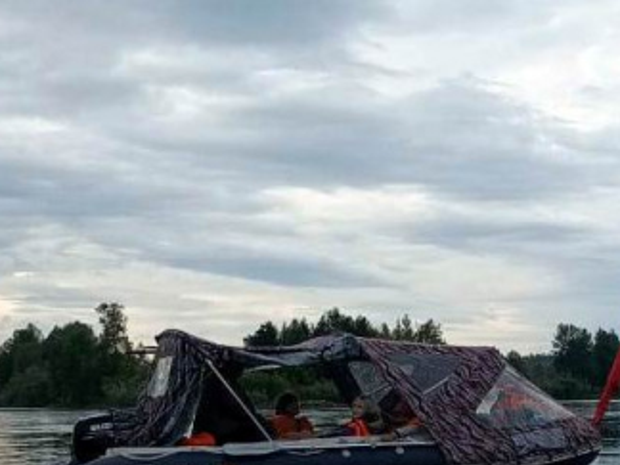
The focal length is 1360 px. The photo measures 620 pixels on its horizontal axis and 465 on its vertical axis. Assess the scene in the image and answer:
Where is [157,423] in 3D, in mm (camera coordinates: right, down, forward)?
(-2704, 3405, 24080)

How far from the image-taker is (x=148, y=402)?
82.1 feet

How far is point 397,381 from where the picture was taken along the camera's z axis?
2393 centimetres

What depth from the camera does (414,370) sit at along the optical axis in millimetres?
24539

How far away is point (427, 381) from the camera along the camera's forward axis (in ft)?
80.1

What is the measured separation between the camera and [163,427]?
23964 millimetres

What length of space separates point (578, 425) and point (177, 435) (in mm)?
7820

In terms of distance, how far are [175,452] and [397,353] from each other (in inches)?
185

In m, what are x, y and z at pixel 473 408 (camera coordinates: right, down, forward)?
(2.97, 3.19, 24.40)

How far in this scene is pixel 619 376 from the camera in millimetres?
29095

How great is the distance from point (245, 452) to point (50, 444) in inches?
1082

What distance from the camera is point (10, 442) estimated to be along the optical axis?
52.7m

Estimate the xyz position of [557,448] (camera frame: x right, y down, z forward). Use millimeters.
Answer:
(4563, 3982, 24681)

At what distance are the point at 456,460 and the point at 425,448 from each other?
1.86 feet

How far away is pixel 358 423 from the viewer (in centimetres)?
2422

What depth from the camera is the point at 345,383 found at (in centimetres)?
2804
